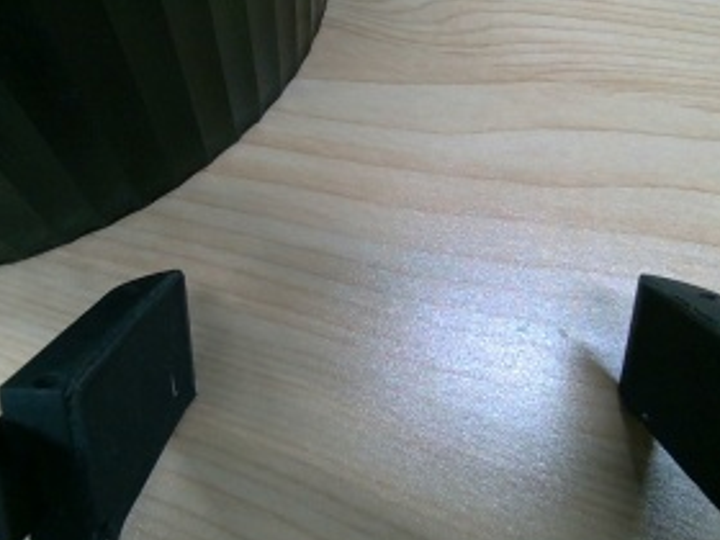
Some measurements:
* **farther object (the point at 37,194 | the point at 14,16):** point at 37,194
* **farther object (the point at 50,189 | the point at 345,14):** point at 345,14
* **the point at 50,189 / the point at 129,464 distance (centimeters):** 5.6
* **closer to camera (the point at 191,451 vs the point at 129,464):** point at 129,464
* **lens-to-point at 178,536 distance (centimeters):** 9.0
